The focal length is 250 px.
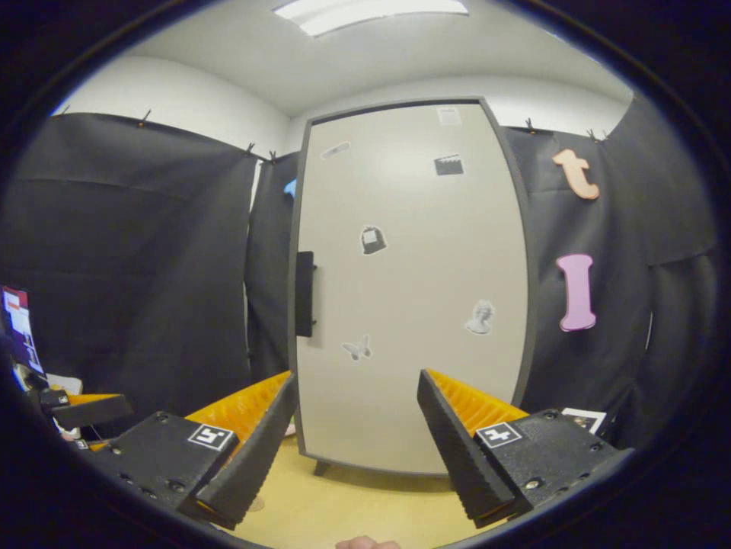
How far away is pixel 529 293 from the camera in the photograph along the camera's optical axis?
0.30m

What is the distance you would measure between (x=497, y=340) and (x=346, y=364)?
24.0cm

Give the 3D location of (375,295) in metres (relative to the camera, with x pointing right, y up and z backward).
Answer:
(0.015, -0.036, -0.369)

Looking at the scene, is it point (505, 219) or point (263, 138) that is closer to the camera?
point (505, 219)

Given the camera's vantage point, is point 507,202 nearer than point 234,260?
Yes

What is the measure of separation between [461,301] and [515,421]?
10.84 inches

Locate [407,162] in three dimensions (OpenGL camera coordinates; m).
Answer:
(0.075, 0.220, -0.378)

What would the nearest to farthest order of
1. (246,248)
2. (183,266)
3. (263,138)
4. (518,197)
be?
(518,197)
(183,266)
(246,248)
(263,138)

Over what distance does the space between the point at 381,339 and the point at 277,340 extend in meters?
0.90

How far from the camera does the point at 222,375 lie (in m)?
0.90

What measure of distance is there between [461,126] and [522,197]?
0.645 feet

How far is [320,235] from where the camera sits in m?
0.41

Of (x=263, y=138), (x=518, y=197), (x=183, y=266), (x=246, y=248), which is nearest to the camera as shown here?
(x=518, y=197)

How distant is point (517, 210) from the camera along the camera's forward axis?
319 mm

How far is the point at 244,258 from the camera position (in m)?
1.16

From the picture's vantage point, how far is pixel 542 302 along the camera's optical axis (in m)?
0.71

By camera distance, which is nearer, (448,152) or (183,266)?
(448,152)

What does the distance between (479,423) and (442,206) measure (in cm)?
34.2

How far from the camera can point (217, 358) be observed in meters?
0.89

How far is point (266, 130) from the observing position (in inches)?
62.64

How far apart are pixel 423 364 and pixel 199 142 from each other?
1.39 metres

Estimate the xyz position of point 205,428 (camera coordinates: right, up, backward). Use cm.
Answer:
(-6.0, -6.6, -6.0)

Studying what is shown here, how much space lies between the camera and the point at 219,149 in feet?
3.09
